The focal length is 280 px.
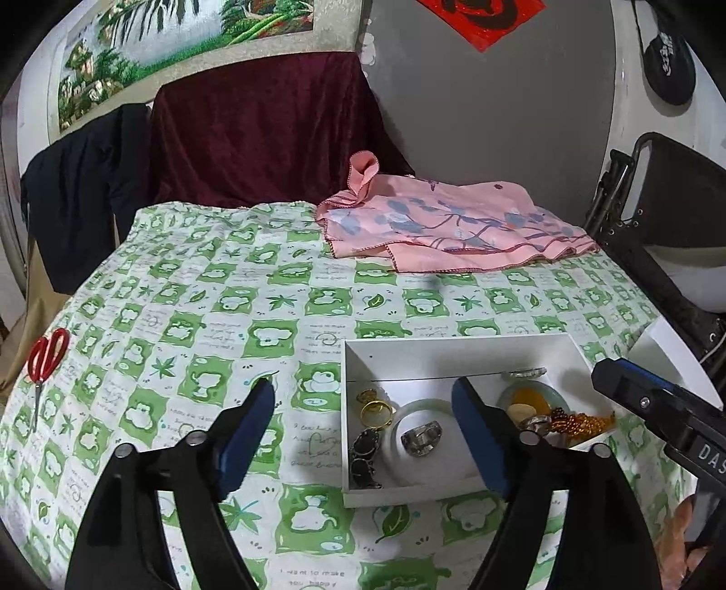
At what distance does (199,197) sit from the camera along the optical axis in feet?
1.45

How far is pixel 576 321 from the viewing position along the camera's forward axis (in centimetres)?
26.2

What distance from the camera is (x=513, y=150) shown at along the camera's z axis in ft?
1.89

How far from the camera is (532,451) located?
0.204 feet

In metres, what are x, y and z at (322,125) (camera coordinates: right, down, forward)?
(-0.068, -0.299, 0.382)

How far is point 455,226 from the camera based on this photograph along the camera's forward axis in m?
0.38

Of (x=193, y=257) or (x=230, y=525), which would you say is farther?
(x=193, y=257)

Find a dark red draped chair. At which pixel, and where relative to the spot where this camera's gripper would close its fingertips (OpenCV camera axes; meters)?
(263, 127), offset (-0.172, -0.344, 0.251)

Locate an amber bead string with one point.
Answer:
[581, 422]

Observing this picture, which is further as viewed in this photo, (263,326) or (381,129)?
(381,129)

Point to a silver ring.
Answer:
(422, 438)

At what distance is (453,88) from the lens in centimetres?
48.8

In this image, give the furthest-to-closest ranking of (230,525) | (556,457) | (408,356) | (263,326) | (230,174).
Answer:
(230,174), (263,326), (408,356), (230,525), (556,457)

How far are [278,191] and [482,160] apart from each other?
513 millimetres

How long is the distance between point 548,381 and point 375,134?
1.859 feet

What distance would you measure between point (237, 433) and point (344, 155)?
1.476 feet

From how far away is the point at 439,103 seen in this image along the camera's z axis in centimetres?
51.8

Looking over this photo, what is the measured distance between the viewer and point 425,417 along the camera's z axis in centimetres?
17.4

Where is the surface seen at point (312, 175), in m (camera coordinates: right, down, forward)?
(-0.088, -0.226, 0.432)

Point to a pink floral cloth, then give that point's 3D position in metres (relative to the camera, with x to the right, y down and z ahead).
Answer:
[454, 223], at (0.134, -0.128, 0.389)

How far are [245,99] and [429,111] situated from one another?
1.375 feet
